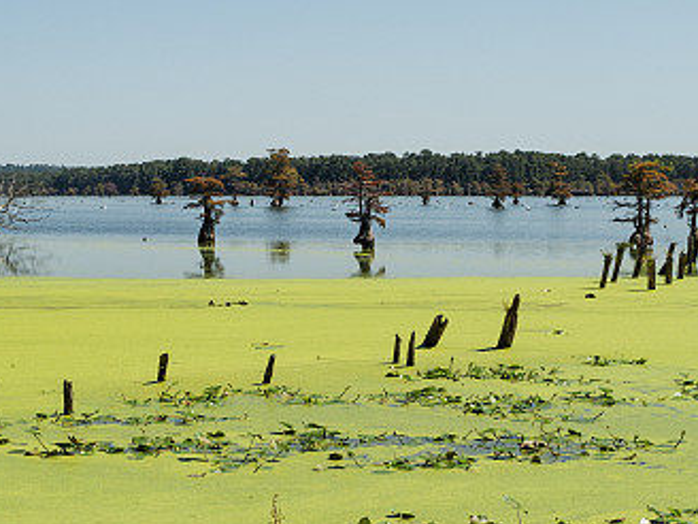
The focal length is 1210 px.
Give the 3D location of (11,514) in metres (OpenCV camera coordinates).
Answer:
(-2.49, 1.86, 8.79)

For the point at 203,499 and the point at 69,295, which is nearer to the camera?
the point at 203,499

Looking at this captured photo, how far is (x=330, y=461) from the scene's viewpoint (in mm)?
10615

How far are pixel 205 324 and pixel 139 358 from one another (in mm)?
5494

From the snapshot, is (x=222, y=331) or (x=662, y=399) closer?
(x=662, y=399)

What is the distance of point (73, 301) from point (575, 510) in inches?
869

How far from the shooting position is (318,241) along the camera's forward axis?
76.8 meters

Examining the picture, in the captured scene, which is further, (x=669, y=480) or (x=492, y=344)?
(x=492, y=344)

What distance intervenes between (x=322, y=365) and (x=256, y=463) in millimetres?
6886

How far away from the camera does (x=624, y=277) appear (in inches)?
1599

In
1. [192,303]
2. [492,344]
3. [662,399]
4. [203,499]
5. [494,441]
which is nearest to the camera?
[203,499]

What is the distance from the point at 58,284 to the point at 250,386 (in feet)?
72.3

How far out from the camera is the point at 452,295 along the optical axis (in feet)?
105

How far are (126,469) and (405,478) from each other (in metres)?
2.39

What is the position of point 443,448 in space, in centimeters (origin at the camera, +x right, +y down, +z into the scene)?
(89, 176, 1135)

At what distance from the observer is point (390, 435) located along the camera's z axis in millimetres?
11965

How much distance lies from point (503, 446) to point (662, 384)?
4.94m

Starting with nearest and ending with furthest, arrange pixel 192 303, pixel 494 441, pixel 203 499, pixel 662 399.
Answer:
pixel 203 499, pixel 494 441, pixel 662 399, pixel 192 303

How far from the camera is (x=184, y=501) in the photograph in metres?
9.13

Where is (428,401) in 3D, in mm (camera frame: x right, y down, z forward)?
(926, 1628, 14030)

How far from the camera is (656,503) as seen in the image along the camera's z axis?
30.2ft

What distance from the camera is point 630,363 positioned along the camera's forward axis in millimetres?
17616

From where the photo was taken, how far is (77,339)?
67.4 feet
